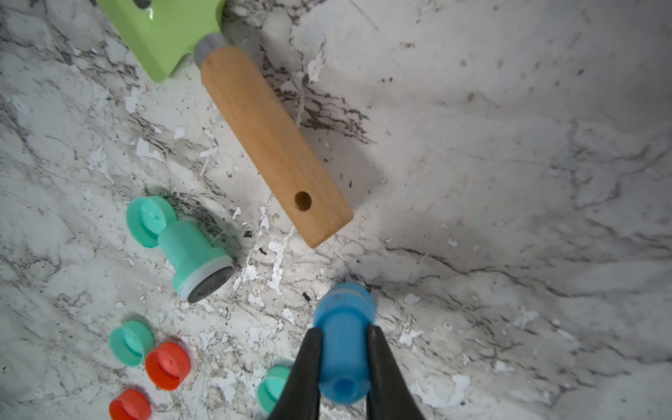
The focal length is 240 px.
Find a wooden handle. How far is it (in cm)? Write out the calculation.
Pixel: (304, 188)
Opposite edges: (213, 50), (333, 233)
Apparent size = sqrt((333 - 213)^2 + (233 - 50)^2) = 219 px
Actual size ≈ 7.9 cm
Distance from the camera = focal length * actual size / apparent size = 240 * 7.9 / 219 = 8.7 cm
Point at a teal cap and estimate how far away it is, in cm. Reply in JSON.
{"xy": [131, 337], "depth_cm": 15.5}
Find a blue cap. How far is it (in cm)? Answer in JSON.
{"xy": [346, 308], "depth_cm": 9.3}
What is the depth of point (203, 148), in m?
0.121
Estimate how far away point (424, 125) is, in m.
0.098
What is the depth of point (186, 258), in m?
0.111
